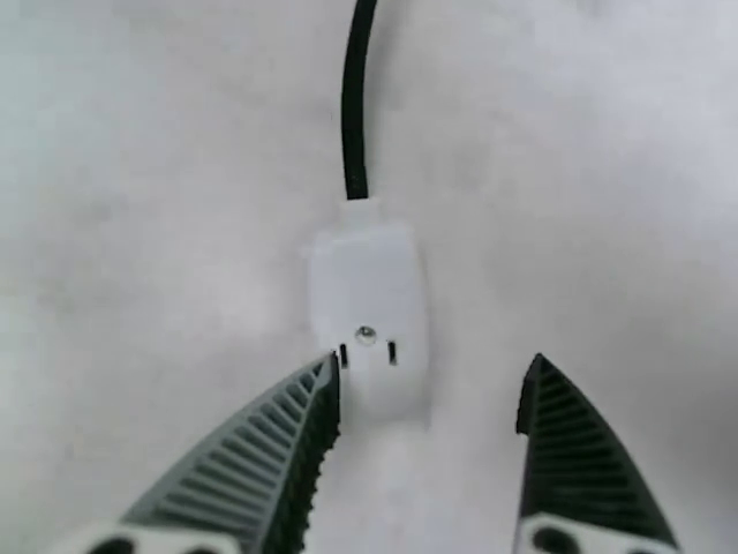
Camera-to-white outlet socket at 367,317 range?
The depth is 14.1 centimetres.
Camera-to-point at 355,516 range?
The depth is 16.9 centimetres.
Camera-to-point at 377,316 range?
The depth is 14.0 centimetres.
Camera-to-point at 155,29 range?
The depth is 11.7 centimetres.
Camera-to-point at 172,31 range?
The depth is 11.7 centimetres.
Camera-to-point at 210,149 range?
The depth is 12.7 centimetres.
